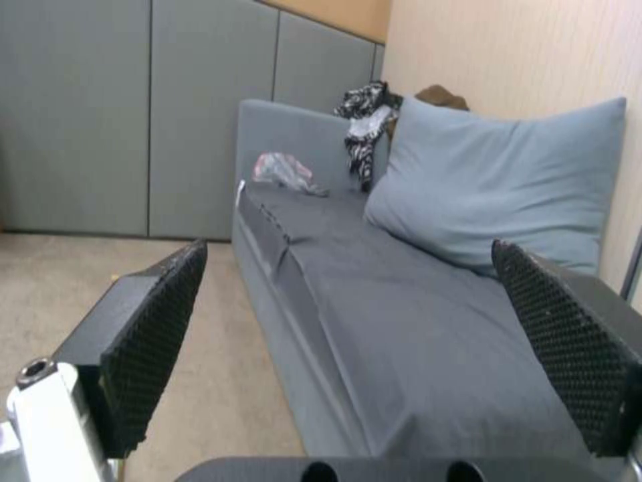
<question>distance camera the surface at column 275, row 243
Use a full sentence.</question>
<answer>Measured from the camera, the surface at column 275, row 243 is 901 millimetres away.</answer>
<question>How much farther away does the surface at column 239, row 156 sit than the surface at column 419, row 409? Use a full sentence.</question>
<answer>The difference in camera distance, the surface at column 239, row 156 minus the surface at column 419, row 409, is 1151 millimetres.</answer>
<question>I'd like the distance from the camera to the surface at column 626, row 120. Use a full sentence.</question>
<answer>The surface at column 626, row 120 lies at roughly 851 millimetres from the camera.</answer>
<question>Identify the one closer to the camera: the surface at column 439, row 99 or the surface at column 223, row 66. Use a full sentence.</question>
<answer>Between the surface at column 439, row 99 and the surface at column 223, row 66, the one closer to the camera is the surface at column 439, row 99.</answer>
<question>Estimate depth: the surface at column 540, row 244. Use a full sentence.</question>
<answer>The camera sees the surface at column 540, row 244 at a depth of 851 millimetres.</answer>
